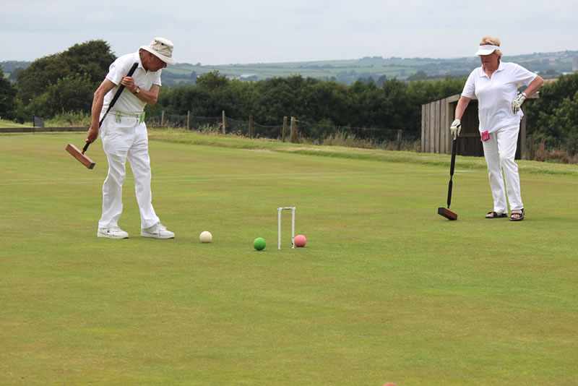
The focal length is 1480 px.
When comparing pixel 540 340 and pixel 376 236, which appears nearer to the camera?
pixel 540 340

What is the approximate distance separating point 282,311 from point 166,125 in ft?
210

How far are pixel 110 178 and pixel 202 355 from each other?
8094 mm

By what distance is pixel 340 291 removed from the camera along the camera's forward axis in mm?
10686

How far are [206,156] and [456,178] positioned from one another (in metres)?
13.1

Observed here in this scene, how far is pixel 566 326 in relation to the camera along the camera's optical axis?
8929 mm

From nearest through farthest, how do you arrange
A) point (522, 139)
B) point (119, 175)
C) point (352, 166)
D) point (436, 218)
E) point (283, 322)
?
point (283, 322) → point (119, 175) → point (436, 218) → point (352, 166) → point (522, 139)

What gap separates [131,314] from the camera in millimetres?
9388

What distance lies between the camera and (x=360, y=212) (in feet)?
64.9

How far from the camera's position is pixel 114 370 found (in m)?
7.35

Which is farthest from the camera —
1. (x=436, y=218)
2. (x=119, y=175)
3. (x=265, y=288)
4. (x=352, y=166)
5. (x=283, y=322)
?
(x=352, y=166)

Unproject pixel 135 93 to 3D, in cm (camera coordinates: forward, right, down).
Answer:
(1520, -158, -102)

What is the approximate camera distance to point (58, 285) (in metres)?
10.9

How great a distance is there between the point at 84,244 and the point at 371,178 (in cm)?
1663

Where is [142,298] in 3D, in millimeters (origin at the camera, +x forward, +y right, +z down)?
(10208, -1012, 732)

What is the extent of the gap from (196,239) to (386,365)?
8000mm

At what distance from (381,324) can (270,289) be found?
6.23 ft

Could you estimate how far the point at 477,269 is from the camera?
12250 millimetres

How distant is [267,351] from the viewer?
7915 millimetres

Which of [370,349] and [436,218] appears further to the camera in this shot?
[436,218]

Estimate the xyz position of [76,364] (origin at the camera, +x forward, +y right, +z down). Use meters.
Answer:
(7.51, -1.08, 0.87)

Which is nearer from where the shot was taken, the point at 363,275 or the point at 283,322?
the point at 283,322

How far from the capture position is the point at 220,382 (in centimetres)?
702
